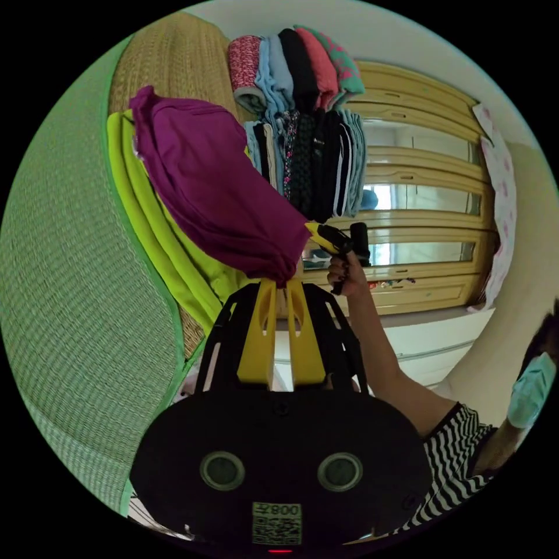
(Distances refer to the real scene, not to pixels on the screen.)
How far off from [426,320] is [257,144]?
1703mm

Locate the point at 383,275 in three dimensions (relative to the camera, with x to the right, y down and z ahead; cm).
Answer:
(72.0, -6.6, 102.8)

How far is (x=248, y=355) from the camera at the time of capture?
0.232 ft

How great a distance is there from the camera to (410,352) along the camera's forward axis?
1.28m

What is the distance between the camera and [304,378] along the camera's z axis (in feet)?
0.20

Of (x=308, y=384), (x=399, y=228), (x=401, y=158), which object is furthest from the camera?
(x=399, y=228)

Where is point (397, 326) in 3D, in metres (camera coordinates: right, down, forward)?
(0.988, 0.352, 1.167)

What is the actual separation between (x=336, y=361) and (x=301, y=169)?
1.847ft

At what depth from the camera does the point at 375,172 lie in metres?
0.69

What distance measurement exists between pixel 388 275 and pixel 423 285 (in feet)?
1.19

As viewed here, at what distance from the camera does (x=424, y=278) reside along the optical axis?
97.3 cm

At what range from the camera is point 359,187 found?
494 millimetres

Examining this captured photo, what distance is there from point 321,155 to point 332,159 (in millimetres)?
41

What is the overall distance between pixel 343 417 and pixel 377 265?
118.1cm

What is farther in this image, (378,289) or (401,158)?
(378,289)

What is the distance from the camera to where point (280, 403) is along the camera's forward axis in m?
0.05

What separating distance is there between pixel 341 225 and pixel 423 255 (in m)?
0.69

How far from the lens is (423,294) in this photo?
3.420 feet

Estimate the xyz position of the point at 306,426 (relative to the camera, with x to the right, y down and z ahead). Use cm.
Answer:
(0.8, 4.6, 4.1)

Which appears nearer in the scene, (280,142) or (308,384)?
(308,384)

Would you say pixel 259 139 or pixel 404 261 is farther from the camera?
pixel 404 261

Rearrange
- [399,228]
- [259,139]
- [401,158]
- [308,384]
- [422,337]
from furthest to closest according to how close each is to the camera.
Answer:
[422,337] > [399,228] > [401,158] > [259,139] > [308,384]

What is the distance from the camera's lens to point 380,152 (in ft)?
2.01
